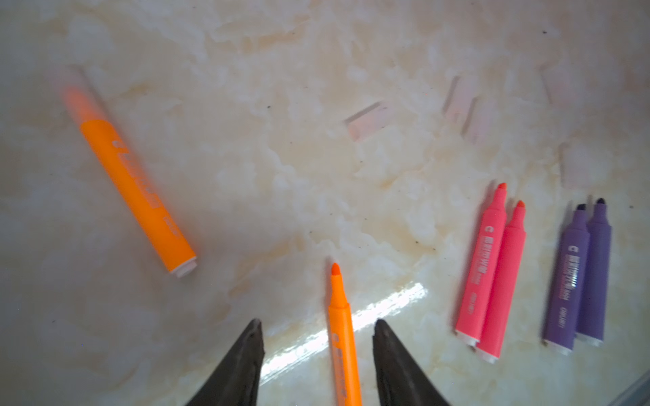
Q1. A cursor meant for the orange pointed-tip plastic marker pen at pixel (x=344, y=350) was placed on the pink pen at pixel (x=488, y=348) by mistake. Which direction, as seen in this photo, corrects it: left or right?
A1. left

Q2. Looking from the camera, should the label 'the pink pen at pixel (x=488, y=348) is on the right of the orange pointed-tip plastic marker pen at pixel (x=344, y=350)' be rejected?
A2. no

